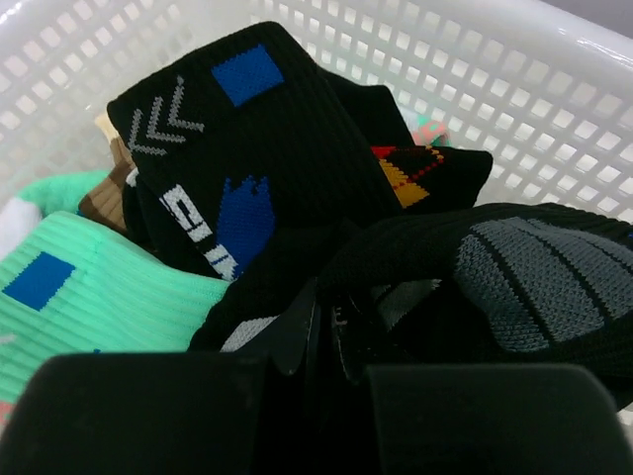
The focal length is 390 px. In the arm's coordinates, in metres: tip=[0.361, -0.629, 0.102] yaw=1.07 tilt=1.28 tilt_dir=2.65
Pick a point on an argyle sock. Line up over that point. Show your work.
Argyle sock: pixel (410, 173)
Going straight down, the gripper lands at: (323, 287)
Offset right in the image ≈ 0.039 m
Offset up in the image ≈ 0.052 m
Image right, in the arm's axes = (cos(yaw), sin(yaw)) = (cos(1.07), sin(1.07)) = (0.480, 0.877)
Image up, in the arm's axes = (-sin(yaw), cos(yaw)) = (-0.877, 0.480)
Move = offset right * image right + offset up * image up = 0.039 * (0.480, 0.877) + 0.052 * (-0.877, 0.480) = (-0.027, 0.059) m
Target = tip + move = (0.361, -0.629) + (-0.027, 0.059) = (0.334, -0.570) m
Length of the move = sqrt((-0.027)^2 + 0.059^2) = 0.065 m
Already lined up (within 0.02 m)? 0.065 >= 0.02, so no
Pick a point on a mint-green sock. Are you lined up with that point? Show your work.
Mint-green sock: pixel (99, 287)
Going straight down, the gripper lands at: (323, 287)
Offset right in the image ≈ -0.095 m
Offset up in the image ≈ 0.003 m
Image right, in the arm's axes = (cos(yaw), sin(yaw)) = (cos(1.07), sin(1.07)) = (0.480, 0.877)
Image up, in the arm's axes = (-sin(yaw), cos(yaw)) = (-0.877, 0.480)
Move = offset right * image right + offset up * image up = -0.095 * (0.480, 0.877) + 0.003 * (-0.877, 0.480) = (-0.048, -0.082) m
Target = tip + move = (0.361, -0.629) + (-0.048, -0.082) = (0.313, -0.711) m
Length of the move = sqrt((-0.048)^2 + (-0.082)^2) = 0.095 m
Lined up (within 0.02 m)? 0.095 >= 0.02, so no
